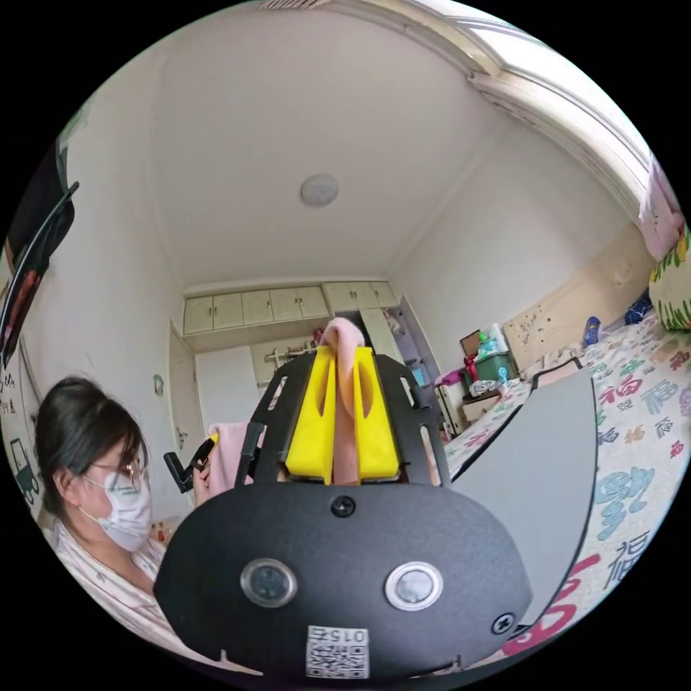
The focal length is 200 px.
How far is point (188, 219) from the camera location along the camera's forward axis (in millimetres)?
1785

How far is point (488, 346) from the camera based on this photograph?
225.3 cm

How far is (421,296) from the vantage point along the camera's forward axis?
3503mm

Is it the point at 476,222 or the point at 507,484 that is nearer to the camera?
the point at 507,484

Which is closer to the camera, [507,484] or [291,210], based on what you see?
[507,484]

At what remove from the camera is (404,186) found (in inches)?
91.44

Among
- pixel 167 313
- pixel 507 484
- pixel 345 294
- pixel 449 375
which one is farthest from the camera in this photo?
pixel 345 294

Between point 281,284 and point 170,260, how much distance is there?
1.85 meters

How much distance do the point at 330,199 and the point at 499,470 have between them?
3120mm

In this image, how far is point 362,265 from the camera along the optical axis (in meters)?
3.68

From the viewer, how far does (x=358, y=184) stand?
2.19m

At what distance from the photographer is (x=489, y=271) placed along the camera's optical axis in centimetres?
228.6

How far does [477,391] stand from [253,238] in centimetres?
357.5

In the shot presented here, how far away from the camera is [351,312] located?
358.8cm

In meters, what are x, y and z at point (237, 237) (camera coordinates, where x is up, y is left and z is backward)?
(1.556, 1.497, -2.342)

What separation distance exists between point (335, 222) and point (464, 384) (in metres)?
3.02

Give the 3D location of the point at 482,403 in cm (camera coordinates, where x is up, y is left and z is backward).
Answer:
(-60.7, -158.1, -199.0)

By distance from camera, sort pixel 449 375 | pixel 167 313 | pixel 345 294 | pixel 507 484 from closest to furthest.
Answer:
pixel 507 484, pixel 167 313, pixel 449 375, pixel 345 294

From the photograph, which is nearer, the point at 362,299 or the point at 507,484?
the point at 507,484

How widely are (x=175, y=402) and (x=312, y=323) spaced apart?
242.5 cm

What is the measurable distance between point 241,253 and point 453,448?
3.36m

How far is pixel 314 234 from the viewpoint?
2.76m

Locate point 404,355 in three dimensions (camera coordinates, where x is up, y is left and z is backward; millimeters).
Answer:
(-88, -1137, -3787)
